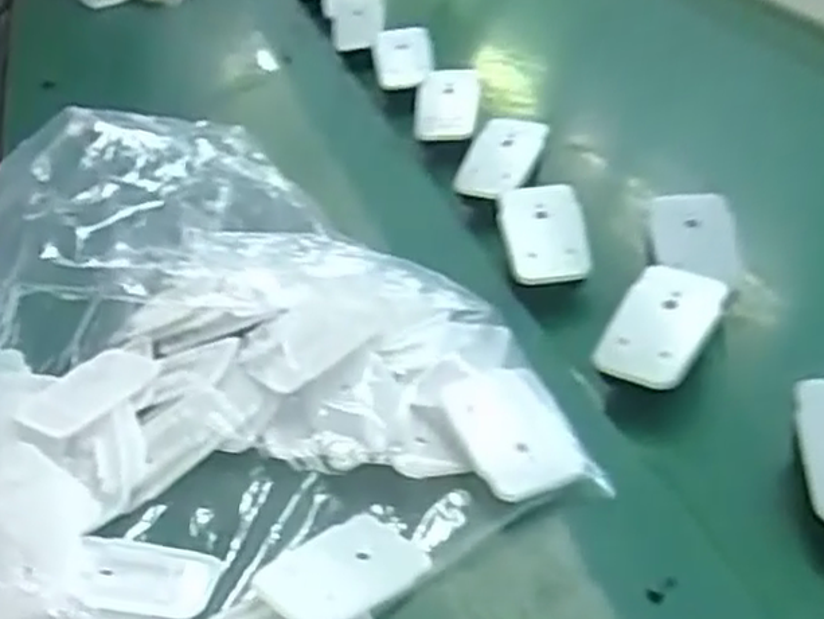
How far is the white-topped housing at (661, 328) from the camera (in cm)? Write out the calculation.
Edge pixels: (693, 272), (628, 383)
True span ≈ 6.2 cm
Span in the image = √((693 − 628)² + (383 − 272)²) = 129 px
Focal length ≈ 950 px
Distance from the camera = focal length × true span ÷ span in the image = 950 × 6.2 ÷ 129 = 45.7 cm
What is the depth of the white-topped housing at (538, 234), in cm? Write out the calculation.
Edge pixels: (534, 186), (554, 284)
True span ≈ 5.7 cm
Span in the image = √((554 − 534)² + (284 − 186)²) = 100 px
Distance from the camera = focal length × true span ÷ span in the image = 950 × 5.7 ÷ 100 = 54.1 cm
